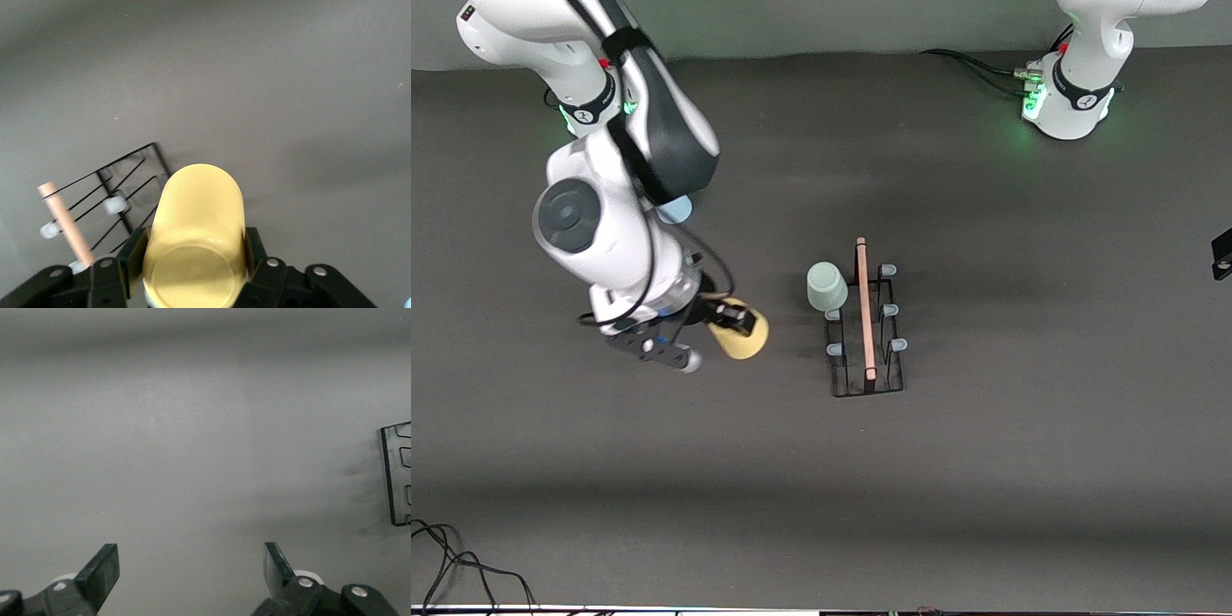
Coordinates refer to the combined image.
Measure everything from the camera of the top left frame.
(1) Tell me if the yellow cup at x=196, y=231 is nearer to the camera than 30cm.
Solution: Yep.
